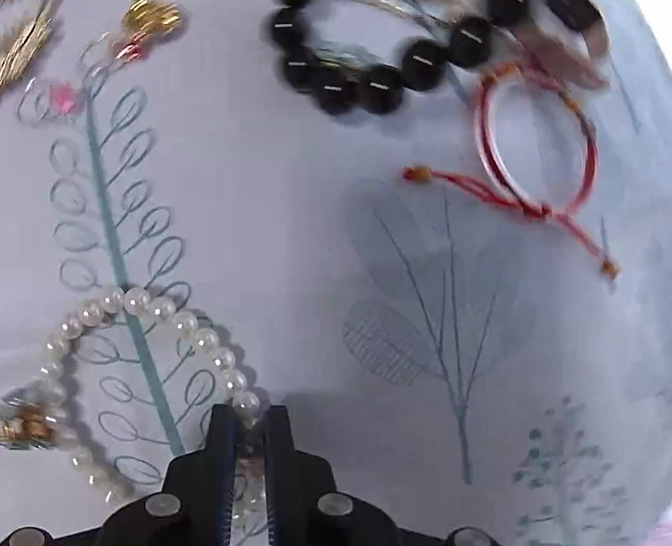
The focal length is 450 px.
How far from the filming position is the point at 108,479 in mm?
116

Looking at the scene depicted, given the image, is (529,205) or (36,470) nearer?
(36,470)

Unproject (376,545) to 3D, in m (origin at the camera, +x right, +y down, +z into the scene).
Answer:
(0.009, 0.046, 0.065)

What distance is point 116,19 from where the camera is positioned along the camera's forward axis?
12.9 cm

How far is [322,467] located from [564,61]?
19.7 centimetres

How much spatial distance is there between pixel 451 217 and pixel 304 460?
10.0 cm

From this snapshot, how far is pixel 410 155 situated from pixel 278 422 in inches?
3.96

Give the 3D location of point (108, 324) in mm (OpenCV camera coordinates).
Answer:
(-68, 15, 121)

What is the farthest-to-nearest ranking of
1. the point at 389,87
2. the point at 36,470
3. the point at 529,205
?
the point at 529,205 → the point at 389,87 → the point at 36,470

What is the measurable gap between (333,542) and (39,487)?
0.342ft

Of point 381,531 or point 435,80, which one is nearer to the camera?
point 381,531

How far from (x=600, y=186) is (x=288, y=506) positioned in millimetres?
193

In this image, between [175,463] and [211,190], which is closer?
[175,463]

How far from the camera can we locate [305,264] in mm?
139

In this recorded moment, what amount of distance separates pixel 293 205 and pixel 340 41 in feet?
0.225

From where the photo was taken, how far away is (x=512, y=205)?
16.5cm

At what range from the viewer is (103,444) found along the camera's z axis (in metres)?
0.116

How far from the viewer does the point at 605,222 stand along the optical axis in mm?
182

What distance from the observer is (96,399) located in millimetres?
117

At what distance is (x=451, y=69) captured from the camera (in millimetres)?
164

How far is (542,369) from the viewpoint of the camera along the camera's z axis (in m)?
0.164

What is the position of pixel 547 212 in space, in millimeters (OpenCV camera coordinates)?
(88, -25, 168)

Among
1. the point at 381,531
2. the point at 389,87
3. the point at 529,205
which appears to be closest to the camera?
the point at 381,531
